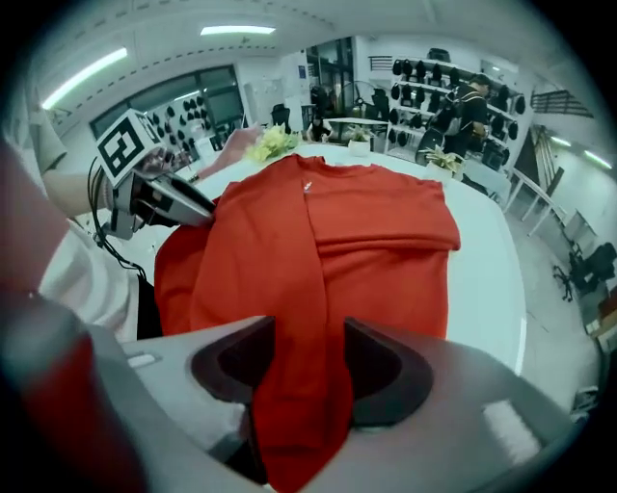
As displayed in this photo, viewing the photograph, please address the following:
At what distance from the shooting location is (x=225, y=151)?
1.110 metres

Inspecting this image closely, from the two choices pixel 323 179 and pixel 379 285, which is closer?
pixel 379 285

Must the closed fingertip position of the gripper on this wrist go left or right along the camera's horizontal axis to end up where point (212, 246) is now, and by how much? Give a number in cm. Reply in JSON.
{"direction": "left", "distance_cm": 11.6}

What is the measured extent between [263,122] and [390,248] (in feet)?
14.214

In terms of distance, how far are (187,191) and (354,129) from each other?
419 mm

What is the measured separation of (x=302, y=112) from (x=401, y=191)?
5144 mm

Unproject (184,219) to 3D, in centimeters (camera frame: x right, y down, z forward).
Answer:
(-16.2, -3.6, 15.5)

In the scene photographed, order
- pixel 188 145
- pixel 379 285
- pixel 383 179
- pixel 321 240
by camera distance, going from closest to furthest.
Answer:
1. pixel 379 285
2. pixel 321 240
3. pixel 383 179
4. pixel 188 145

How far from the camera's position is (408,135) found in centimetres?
187.5

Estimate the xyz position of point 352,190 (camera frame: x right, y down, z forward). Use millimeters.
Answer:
(72, -91, 220)

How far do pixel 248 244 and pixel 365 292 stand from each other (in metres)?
0.138

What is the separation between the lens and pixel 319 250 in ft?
0.495

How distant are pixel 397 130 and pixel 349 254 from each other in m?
2.999

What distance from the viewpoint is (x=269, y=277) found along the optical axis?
0.455 ft

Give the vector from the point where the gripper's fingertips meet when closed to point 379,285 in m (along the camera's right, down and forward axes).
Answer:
(0.074, -0.016, 0.019)

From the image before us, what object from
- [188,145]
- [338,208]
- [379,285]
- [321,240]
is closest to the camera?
[379,285]

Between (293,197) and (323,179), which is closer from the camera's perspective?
(293,197)

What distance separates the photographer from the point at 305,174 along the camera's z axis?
0.288 m

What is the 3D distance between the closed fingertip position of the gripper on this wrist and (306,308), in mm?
13

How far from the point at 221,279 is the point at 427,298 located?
20.8 cm

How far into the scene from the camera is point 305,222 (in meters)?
0.177

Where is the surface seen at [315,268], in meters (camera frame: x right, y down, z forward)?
(0.008, 0.021, 0.140)

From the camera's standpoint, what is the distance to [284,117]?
2724mm

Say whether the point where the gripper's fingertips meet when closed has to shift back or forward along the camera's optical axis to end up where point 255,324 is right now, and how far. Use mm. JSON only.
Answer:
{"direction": "back", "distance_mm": 26}

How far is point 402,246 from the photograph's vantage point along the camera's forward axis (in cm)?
13.9

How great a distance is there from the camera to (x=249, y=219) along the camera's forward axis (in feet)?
0.625
